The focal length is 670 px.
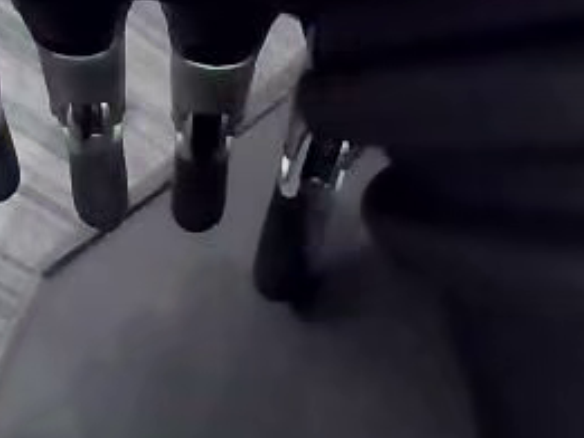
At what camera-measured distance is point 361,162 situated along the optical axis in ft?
0.56

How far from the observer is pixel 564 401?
0.07m

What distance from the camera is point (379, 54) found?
0.06m

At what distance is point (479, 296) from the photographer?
66 millimetres

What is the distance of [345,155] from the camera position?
0.530ft

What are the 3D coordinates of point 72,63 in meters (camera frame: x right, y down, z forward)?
(-0.045, -0.031, 0.137)

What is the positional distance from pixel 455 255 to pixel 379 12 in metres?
0.02

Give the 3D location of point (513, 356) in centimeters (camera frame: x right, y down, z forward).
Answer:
(2.2, 1.4, 6.7)

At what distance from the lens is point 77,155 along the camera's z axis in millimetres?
178

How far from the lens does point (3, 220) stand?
61.8cm

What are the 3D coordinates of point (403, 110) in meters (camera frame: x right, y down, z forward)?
(0.010, -0.010, 0.064)

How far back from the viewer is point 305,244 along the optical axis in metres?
0.17

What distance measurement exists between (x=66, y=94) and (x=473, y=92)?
0.379 feet

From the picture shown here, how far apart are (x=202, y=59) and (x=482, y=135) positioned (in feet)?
0.29

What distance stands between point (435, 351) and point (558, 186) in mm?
67

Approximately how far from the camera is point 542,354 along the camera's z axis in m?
0.07
